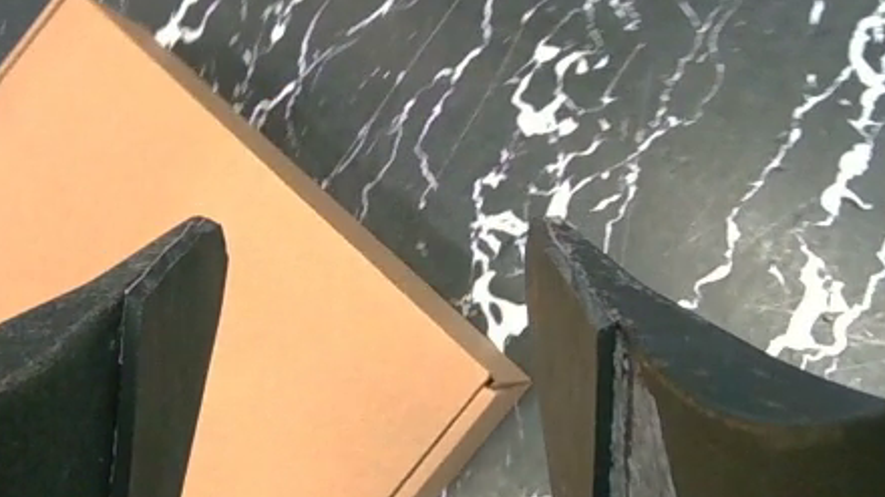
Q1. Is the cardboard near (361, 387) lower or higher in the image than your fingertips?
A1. Lower

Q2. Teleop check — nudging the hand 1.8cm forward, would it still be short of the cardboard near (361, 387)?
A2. Yes

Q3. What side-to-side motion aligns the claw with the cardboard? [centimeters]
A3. Left: 1.0cm

